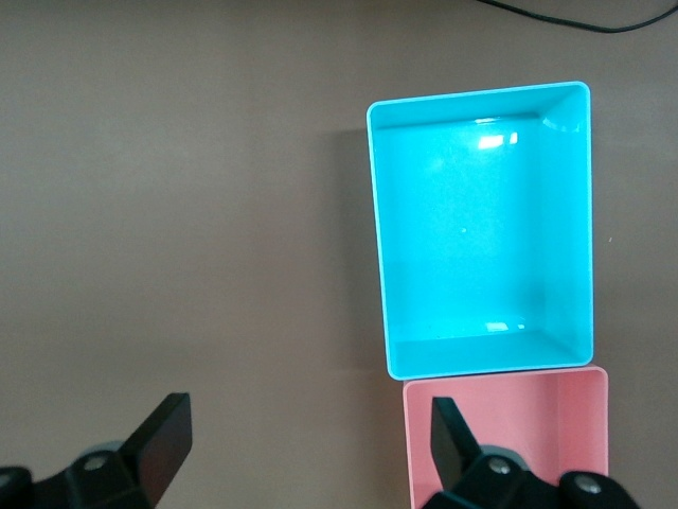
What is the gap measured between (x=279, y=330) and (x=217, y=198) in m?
0.202

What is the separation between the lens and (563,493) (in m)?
0.097

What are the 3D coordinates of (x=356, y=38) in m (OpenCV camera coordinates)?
(0.019, -0.279, 0.523)

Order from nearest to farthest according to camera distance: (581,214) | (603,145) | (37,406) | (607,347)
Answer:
(581,214), (603,145), (607,347), (37,406)

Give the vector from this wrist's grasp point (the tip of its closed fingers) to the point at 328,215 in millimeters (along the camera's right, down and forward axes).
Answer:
(-7, -114, 393)

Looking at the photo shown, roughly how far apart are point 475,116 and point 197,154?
36.6cm

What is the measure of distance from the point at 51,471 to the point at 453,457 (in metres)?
0.748

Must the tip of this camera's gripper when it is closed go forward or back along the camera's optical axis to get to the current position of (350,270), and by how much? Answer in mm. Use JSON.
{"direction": "forward", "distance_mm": 403}

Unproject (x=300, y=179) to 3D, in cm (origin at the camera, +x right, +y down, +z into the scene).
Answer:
(-5.6, -10.3, 55.2)

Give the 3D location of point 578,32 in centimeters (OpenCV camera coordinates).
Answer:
(29.9, -28.2, 51.1)

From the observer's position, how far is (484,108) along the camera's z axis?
0.485m

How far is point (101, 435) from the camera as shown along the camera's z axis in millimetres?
617

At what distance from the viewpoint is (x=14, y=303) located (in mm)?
592

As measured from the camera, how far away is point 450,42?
51.9 cm

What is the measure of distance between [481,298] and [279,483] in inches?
16.14

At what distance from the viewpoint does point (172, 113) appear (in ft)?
1.789

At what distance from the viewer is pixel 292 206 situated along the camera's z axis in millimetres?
557

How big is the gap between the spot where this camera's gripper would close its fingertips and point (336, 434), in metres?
0.485

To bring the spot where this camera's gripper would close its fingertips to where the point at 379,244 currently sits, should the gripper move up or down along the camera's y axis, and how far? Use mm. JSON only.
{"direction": "up", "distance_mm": 73}

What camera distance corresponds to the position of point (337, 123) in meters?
0.539

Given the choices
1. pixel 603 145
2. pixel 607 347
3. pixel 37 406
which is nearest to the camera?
pixel 603 145

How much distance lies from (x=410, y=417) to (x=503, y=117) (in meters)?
0.431

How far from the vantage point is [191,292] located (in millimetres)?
580

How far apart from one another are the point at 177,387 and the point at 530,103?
607 millimetres

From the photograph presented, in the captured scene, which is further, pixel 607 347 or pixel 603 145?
pixel 607 347

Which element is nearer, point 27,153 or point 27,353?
point 27,153
